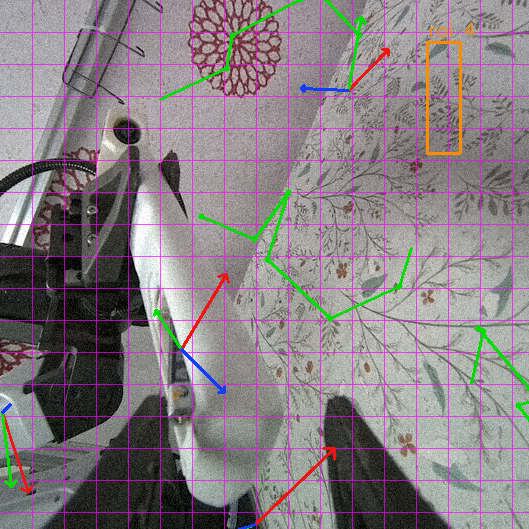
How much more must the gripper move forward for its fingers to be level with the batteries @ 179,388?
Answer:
Around 0.4in.
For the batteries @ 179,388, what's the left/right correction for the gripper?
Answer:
Left by 0.8in.
